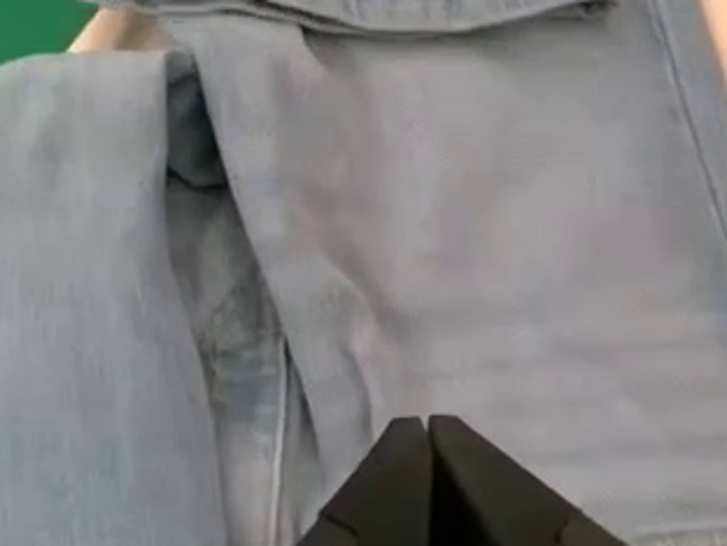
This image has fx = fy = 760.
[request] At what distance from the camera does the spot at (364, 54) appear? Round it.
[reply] 28 centimetres
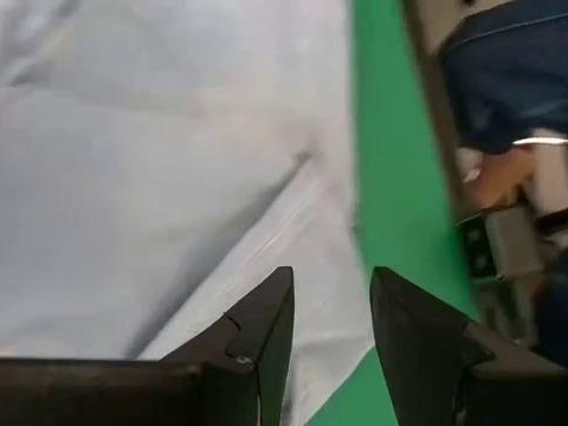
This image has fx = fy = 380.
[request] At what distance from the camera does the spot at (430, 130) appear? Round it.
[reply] 31 centimetres
